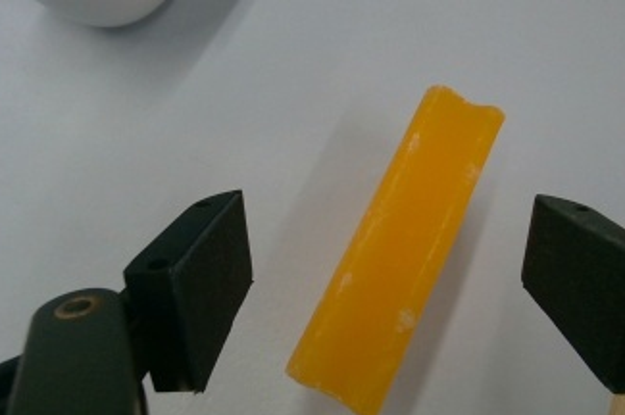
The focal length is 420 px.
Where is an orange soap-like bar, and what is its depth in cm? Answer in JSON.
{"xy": [349, 352], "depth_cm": 11.7}
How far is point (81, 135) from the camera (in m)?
0.203
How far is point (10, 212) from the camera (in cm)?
19.0
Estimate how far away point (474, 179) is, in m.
0.136
